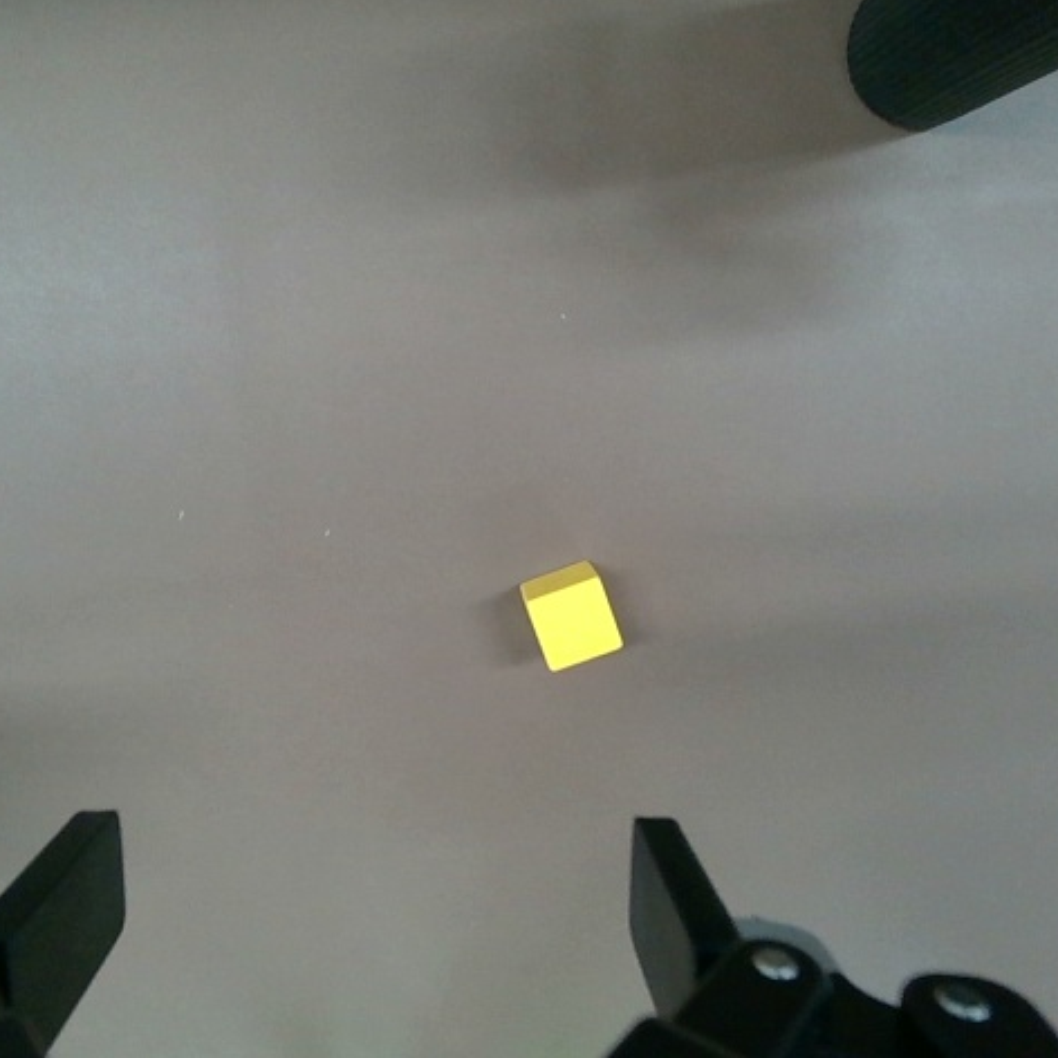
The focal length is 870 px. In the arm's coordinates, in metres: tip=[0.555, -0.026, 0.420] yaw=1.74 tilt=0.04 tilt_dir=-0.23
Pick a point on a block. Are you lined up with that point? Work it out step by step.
Block: pixel (572, 617)
Where the gripper would land: (429, 518)
Error right in the picture ~ 0.090 m
Error up in the picture ~ -0.059 m
Picture right, in the arm's axes = (cos(yaw), sin(yaw)) = (cos(1.74), sin(1.74)) = (-0.168, 0.986)
Picture up, in the arm's axes = (-sin(yaw), cos(yaw)) = (-0.986, -0.168)
Move = error right * picture right + error up * picture up = 0.090 * (-0.168, 0.986) + (-0.059) * (-0.986, -0.168) = (0.043, 0.099) m
New position = tip + move = (0.555, -0.026) + (0.043, 0.099) = (0.598, 0.073) m
Distance to move = sqrt(0.043**2 + 0.099**2) = 0.108 m
Lined up (within 0.02 m)? 0.108 >= 0.02, so no
